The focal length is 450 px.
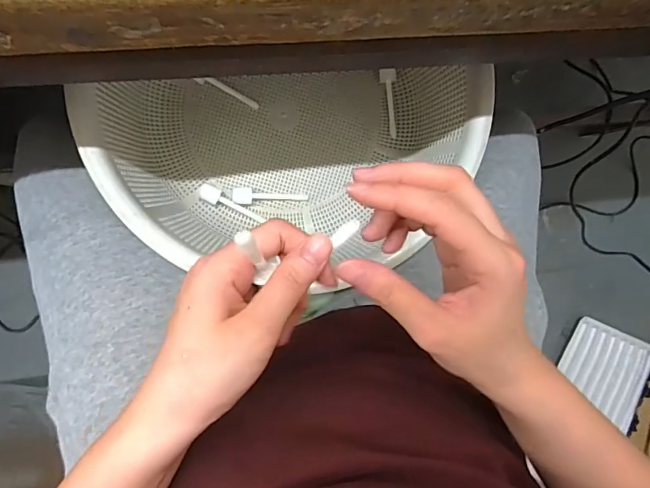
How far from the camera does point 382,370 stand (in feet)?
0.954

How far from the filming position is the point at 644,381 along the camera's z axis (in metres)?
1.135

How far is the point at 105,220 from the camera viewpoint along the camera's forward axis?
376 mm

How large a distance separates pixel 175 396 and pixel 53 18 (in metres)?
0.184

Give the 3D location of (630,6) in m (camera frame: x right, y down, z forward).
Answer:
(0.182, -0.142, 0.271)

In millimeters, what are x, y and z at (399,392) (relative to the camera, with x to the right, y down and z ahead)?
(47, 94, 283)

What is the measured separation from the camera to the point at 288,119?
1.628 ft

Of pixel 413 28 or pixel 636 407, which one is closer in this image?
pixel 413 28

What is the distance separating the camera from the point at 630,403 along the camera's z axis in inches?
44.83

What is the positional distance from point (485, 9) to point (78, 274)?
343 millimetres

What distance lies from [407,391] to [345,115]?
1.092 feet

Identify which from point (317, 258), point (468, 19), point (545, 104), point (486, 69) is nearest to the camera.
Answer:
point (317, 258)

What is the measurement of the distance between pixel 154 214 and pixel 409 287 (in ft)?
0.854

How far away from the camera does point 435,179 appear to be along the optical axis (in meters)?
0.223

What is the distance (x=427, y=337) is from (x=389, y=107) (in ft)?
1.170

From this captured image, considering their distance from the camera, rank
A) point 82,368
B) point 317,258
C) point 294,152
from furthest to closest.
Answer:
point 294,152
point 82,368
point 317,258

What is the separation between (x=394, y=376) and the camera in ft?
0.954

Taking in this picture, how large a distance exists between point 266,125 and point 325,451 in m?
0.354

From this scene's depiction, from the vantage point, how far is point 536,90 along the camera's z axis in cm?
104.0

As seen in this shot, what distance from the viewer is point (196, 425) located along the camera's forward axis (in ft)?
0.654

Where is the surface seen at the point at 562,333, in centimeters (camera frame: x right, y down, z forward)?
(58.3, 22.0, 111.2)

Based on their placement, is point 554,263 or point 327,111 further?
point 554,263

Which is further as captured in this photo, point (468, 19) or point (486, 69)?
point (486, 69)
